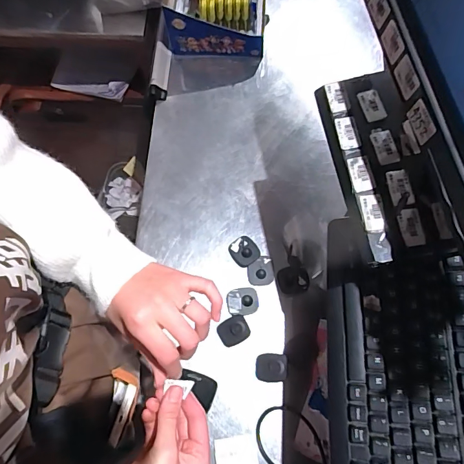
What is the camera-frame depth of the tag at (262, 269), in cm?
60.0
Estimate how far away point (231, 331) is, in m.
0.56
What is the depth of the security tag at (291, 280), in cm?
59.6
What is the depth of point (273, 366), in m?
0.55
